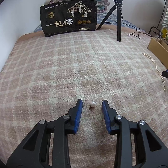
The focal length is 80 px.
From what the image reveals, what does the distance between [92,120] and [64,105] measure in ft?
0.171

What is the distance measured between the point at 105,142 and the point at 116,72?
0.142m

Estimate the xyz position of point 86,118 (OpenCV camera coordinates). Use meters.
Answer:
(0.003, 0.055, 0.117)

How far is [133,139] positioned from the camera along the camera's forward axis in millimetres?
89

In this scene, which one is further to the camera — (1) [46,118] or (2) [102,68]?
(2) [102,68]

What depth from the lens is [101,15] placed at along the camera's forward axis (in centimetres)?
67.2

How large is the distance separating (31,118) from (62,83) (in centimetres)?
9.2

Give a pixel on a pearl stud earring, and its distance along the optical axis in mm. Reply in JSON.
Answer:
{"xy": [93, 104], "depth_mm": 128}

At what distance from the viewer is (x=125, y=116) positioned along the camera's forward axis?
11.7 cm

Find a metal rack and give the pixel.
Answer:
(159,33)

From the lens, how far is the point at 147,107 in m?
0.122

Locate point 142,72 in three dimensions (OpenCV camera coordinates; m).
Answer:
(0.158, -0.030, 0.170)

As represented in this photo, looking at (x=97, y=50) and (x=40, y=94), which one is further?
(x=97, y=50)

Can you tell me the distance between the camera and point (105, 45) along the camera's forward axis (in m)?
0.229

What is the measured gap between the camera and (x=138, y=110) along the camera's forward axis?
0.120 metres

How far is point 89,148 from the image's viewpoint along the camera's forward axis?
0.091 meters

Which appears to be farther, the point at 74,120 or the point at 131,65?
the point at 131,65

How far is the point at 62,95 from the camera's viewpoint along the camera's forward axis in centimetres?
13.6

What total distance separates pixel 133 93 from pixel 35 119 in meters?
0.194

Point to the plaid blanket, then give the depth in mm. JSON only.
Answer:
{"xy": [65, 67], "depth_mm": 172}
